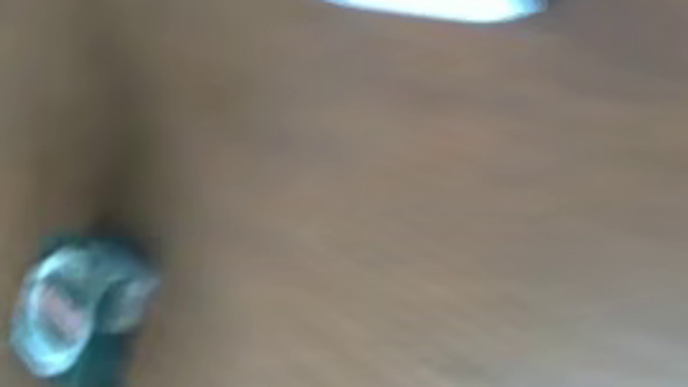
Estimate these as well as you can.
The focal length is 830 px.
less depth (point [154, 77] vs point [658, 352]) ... Point [658, 352]
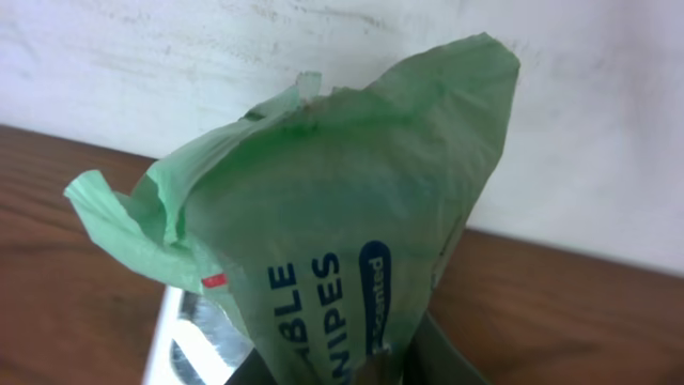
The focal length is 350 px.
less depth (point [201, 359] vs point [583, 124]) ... Point [201, 359]
